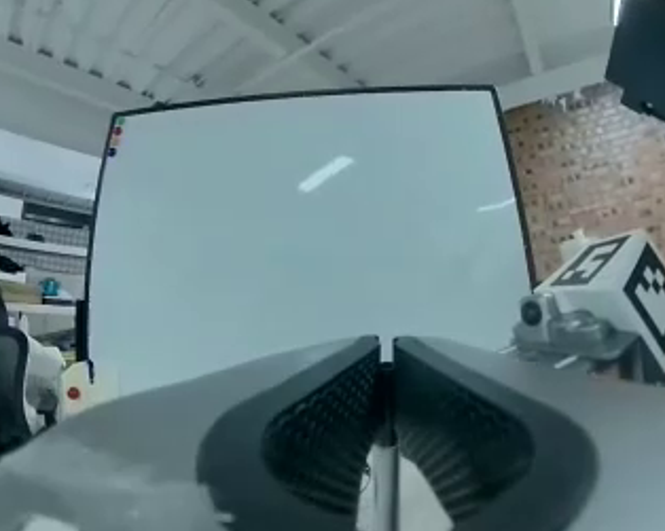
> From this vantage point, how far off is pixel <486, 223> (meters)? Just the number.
0.681
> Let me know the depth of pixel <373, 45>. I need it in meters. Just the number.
1.831
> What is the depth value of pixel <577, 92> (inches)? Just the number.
64.8
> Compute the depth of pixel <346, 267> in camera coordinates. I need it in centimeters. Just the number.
71.3
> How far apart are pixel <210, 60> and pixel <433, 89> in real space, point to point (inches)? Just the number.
77.1
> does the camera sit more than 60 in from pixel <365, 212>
no
